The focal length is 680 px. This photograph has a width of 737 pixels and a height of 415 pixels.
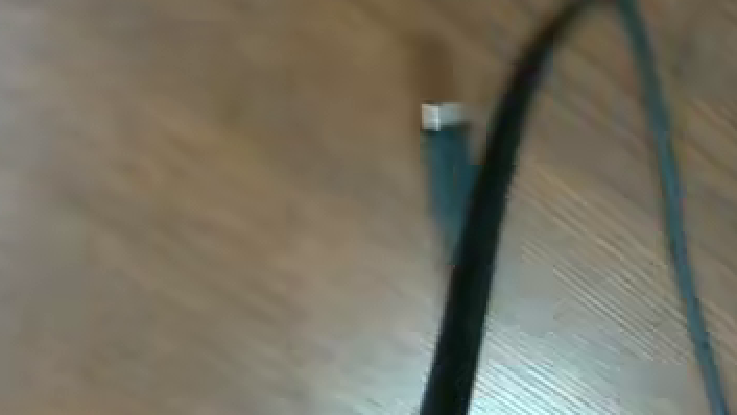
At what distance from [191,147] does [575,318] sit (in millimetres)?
121

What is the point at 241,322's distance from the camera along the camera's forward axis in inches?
7.93

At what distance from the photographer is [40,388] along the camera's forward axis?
0.211 meters

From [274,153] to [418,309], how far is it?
6.2cm

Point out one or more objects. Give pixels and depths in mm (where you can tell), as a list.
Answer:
- silver-tipped plug (441, 124): 178 mm
- cable (470, 261)

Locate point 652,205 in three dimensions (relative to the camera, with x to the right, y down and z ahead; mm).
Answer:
(80, -1, 186)

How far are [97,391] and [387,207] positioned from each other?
107mm

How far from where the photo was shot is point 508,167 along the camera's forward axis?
18.2 centimetres

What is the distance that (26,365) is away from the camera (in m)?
0.208

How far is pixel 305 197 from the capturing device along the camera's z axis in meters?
0.186

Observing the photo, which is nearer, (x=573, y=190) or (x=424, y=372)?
(x=573, y=190)

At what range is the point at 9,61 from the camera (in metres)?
0.173

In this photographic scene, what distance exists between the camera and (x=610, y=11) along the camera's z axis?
0.166m

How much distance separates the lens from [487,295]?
19.8 centimetres

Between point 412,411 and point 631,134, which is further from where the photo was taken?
point 412,411

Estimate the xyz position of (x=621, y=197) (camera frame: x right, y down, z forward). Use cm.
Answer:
(7.1, -0.3, 18.5)

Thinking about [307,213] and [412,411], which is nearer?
[307,213]
